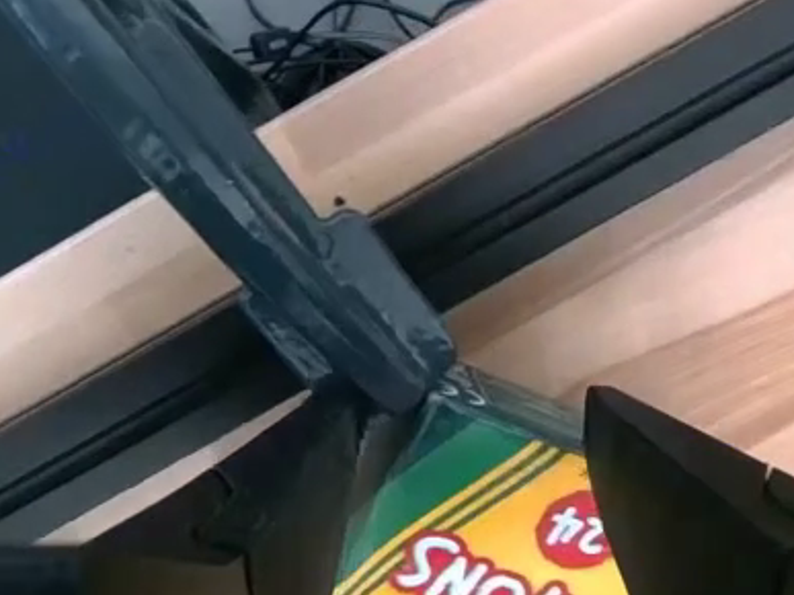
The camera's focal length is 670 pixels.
The black frame rail seen at x=573, y=136 left or right of gripper?
[A] right [B] left
A
Compared with the black frame rail seen at x=573, y=136, is the small yellow-and-green crayon box seen at x=499, y=567 down or up in the picture?
[A] up [B] down
B
